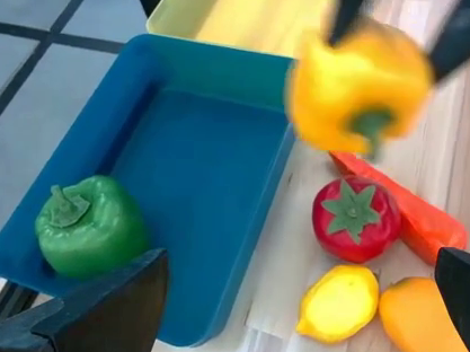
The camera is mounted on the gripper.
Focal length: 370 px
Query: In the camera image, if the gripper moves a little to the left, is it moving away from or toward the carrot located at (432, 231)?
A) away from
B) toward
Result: A) away from
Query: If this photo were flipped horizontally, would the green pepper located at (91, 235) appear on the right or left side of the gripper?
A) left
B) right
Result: B) right
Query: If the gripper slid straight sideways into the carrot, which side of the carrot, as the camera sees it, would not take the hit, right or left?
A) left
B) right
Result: B) right
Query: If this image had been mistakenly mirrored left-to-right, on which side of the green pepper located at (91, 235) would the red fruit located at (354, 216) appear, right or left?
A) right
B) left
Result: B) left
